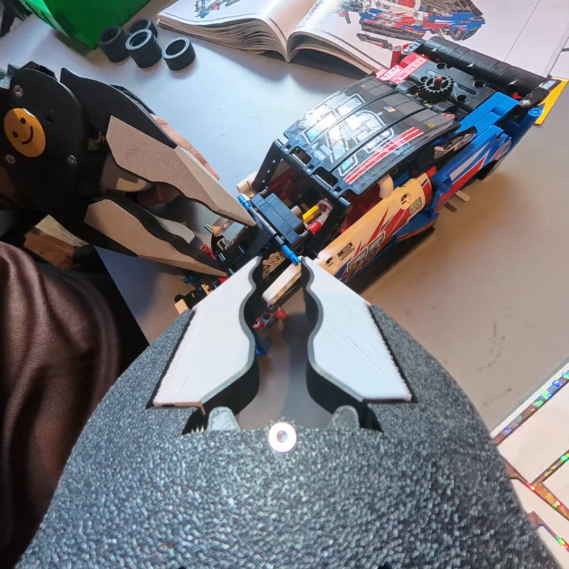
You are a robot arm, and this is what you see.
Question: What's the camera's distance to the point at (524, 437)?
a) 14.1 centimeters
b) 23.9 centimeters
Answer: a

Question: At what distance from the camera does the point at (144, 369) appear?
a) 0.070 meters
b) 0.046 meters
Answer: a

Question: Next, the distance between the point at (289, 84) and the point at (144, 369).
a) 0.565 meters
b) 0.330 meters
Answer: b

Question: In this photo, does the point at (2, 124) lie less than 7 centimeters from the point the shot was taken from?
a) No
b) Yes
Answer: a

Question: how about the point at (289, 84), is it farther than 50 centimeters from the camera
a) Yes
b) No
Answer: b

